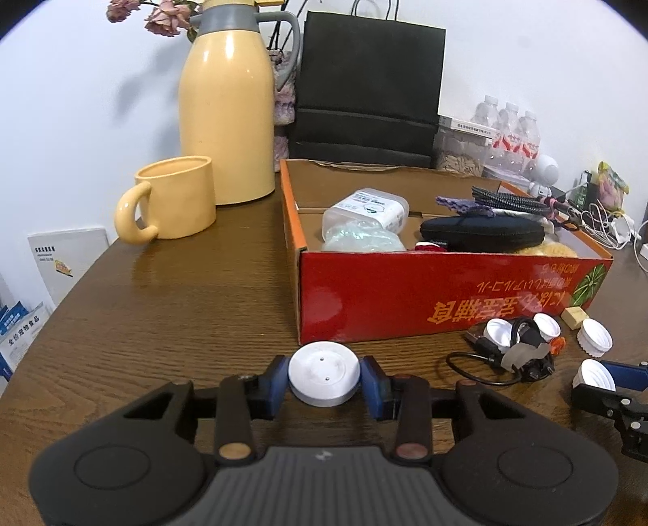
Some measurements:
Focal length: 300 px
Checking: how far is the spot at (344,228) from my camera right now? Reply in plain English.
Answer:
The spot at (344,228) appears at a camera distance of 21.0 centimetres.
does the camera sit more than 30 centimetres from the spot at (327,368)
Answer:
no
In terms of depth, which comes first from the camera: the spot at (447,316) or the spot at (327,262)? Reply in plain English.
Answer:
From the camera's viewpoint, the closer of the spot at (447,316) and the spot at (327,262) is the spot at (327,262).
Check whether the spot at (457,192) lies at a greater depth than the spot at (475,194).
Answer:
yes
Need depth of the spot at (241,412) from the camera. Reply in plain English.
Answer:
Measured from the camera, the spot at (241,412) is 7.7 centimetres away.
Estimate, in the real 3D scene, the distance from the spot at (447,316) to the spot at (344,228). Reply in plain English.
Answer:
Going straight from the spot at (447,316) to the spot at (344,228) covers 9.5 centimetres.
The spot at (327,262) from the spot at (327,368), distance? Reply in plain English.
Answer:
A straight line from the spot at (327,262) to the spot at (327,368) would be 5.3 centimetres long.
